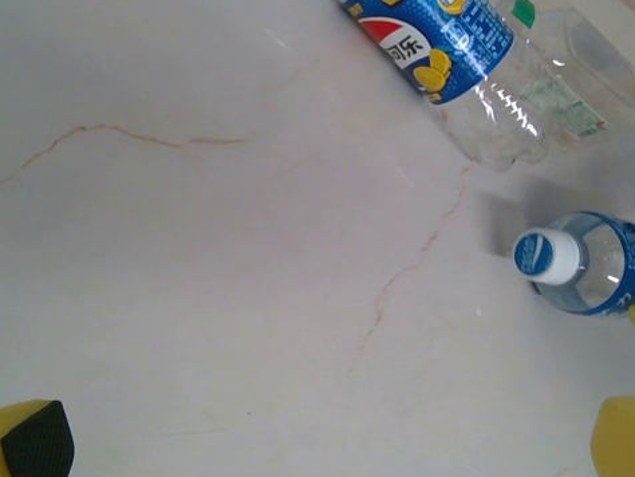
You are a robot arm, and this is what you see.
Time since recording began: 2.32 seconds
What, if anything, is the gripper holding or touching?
Nothing
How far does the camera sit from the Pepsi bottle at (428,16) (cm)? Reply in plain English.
Along the camera's viewing axis, the Pepsi bottle at (428,16) is 26.1 centimeters out.
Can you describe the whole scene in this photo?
A pale, glossy surface with thin reddish-brown veins fills most of the view. Clear plastic bottles with blue labels are at the upper right and right side, and yellow gripper tips show at the lower corners.
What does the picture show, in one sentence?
It shows clear plastic bottles with blue labels on a pale veined surface, seen from a camera on a gripper with yellow tips.
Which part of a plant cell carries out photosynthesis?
The chloroplast
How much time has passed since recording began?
2.32 seconds
